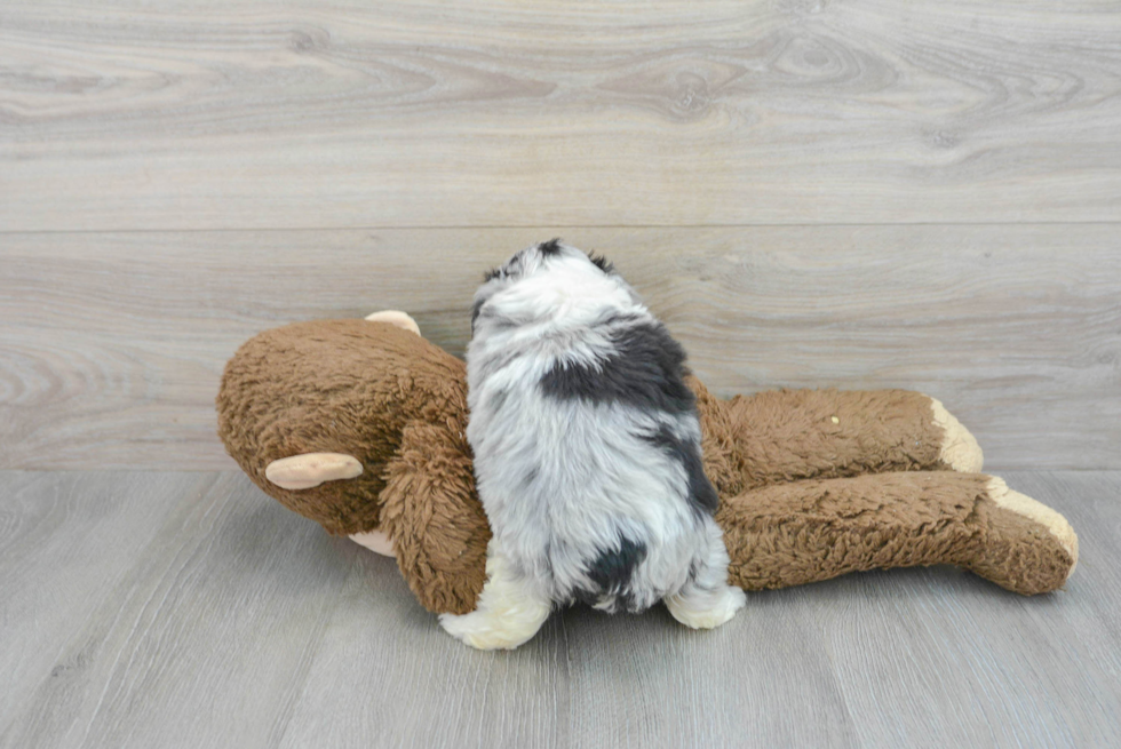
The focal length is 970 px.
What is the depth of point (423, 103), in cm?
71.9
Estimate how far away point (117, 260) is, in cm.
78.4
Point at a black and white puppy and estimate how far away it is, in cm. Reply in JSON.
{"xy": [585, 453], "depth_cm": 58.8}
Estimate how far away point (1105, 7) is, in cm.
69.2
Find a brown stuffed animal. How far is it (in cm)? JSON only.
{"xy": [760, 463], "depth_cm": 71.6}
